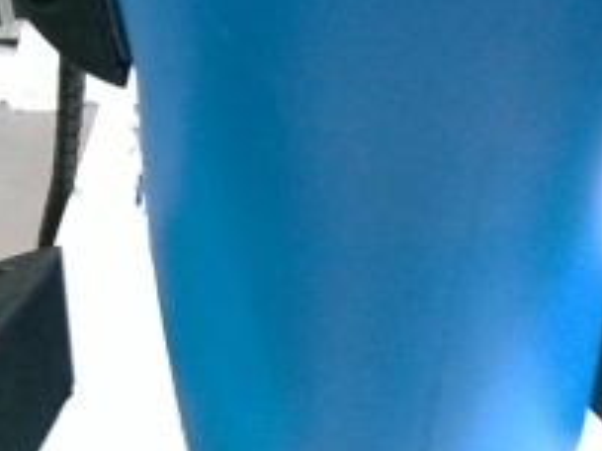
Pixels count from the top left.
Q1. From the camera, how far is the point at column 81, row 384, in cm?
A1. Around 23.1 cm

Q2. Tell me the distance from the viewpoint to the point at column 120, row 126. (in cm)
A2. Around 37.8 cm

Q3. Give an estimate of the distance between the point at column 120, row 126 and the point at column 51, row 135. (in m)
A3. Around 1.315 m

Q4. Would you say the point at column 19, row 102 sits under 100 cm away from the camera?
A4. No

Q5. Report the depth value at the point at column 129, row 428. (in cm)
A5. Around 21.8 cm

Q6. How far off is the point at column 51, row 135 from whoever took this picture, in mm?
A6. Around 1577 mm

